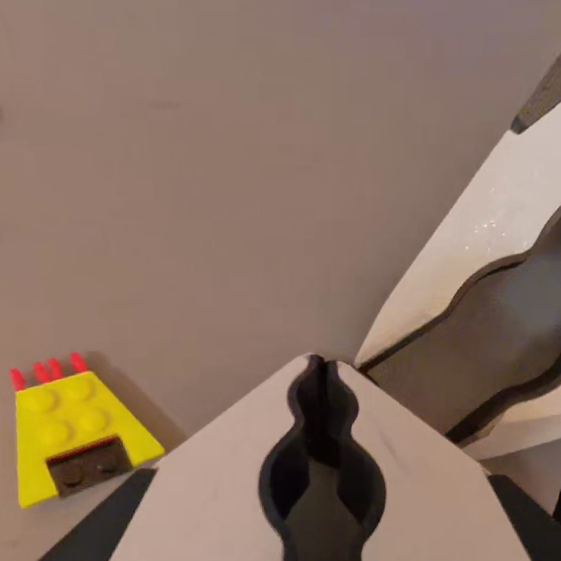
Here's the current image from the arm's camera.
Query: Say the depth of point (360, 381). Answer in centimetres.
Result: 12.0 centimetres
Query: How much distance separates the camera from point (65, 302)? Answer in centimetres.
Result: 14.9 centimetres
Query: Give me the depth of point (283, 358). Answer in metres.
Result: 0.164 metres
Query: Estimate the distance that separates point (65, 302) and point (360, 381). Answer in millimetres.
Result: 78 millimetres
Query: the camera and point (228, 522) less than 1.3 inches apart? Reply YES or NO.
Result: NO
